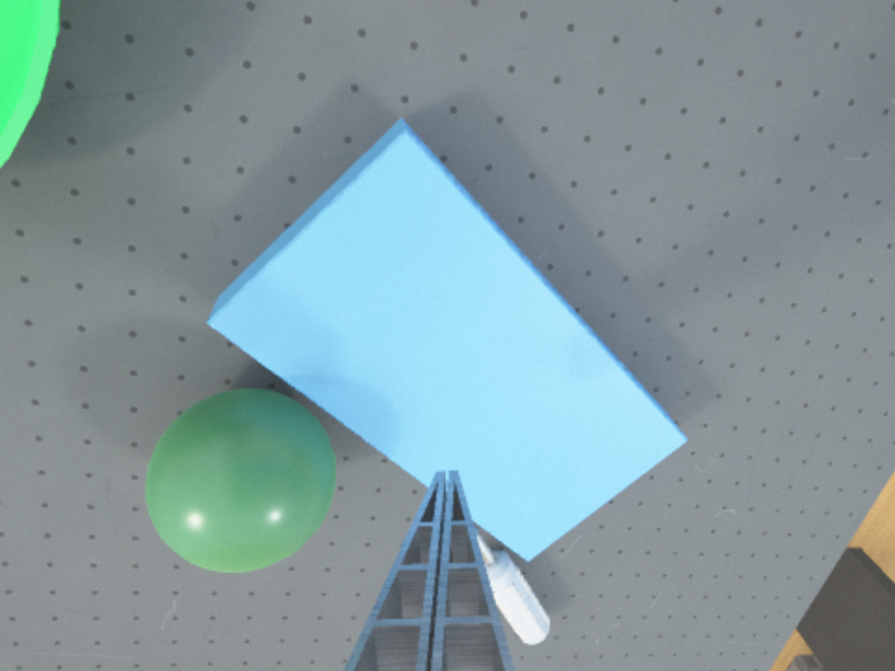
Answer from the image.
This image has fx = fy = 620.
Q1. Would you say the end effector should go up or down, in its camera view, to point directly at the screwdriver seen at (515, 595)?
A1. down

Q2. Work out how far the gripper fingertips are from the ball seen at (240, 480). Measure in cm. Leave out the unit.
A2. 5.8

Q3. What side-to-side motion aligns the claw with the box seen at (446, 348), in cm? Leave out the unit. Use signs: + is right.
A3. -0.2

Q4. Compute the displacement from the fingertips to the surface at (62, 203) in the end-effector frame. Measure in cm. Leave out the unit. Positive means right and down and forward.
A4. -11.2, -7.7, 3.2

Q5. Is the screwdriver seen at (515, 595) positioned to the left or right of the gripper in this frame?
A5. right

Q6. Relative move from jaws to the surface at (645, 164), in cm? Leave out the unit. Use signs: + is right and down and forward.
A6. 6.4, -8.7, 6.2

Q7. Do you need to move left to be aligned with the surface at (307, 103)? Reply YES or NO.
A7. YES

Q8. how far ahead of the gripper tips is the screwdriver seen at (515, 595) along its axis
Measure in cm. Leave out the unit.
A8. 7.2

